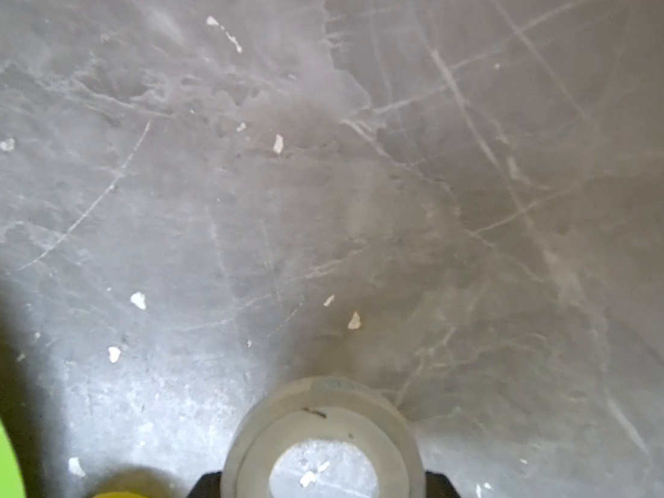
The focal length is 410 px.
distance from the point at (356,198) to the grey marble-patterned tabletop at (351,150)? 1.3 centimeters.
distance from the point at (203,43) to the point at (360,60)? 4.4 centimeters.
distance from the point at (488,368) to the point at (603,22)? 9.4 centimeters.
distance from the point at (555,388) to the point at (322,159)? 9.4 centimeters.
